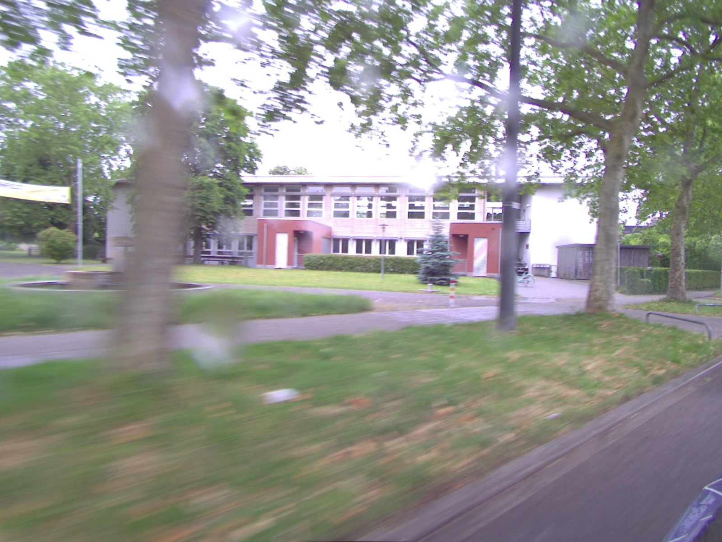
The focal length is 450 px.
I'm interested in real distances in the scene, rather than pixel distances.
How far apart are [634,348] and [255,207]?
40609mm

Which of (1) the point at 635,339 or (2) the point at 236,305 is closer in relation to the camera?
(1) the point at 635,339

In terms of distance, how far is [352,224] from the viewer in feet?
141

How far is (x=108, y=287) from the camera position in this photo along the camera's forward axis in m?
11.8

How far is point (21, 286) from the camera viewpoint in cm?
1000

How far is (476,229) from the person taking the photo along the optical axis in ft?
109

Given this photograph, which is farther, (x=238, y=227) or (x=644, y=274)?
(x=238, y=227)

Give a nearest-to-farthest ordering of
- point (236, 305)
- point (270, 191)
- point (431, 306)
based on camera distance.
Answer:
1. point (236, 305)
2. point (431, 306)
3. point (270, 191)

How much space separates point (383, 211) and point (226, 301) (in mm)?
42807

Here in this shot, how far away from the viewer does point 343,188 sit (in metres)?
49.4

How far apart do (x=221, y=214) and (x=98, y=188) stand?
12151 mm

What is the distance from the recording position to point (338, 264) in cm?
3275

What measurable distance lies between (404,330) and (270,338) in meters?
2.48

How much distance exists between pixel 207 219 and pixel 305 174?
16.8 metres

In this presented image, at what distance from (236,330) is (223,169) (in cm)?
2986

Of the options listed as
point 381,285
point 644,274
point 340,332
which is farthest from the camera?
point 644,274

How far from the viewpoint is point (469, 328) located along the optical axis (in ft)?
31.5

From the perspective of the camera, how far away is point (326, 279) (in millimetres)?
25193

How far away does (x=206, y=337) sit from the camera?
742 cm

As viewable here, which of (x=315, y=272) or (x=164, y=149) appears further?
(x=315, y=272)

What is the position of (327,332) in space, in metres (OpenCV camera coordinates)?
(-0.63, 1.10, 8.31)

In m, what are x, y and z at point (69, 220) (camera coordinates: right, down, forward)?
(-31.28, -5.22, 47.80)

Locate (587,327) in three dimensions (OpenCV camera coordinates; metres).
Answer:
(4.72, 1.14, 9.39)
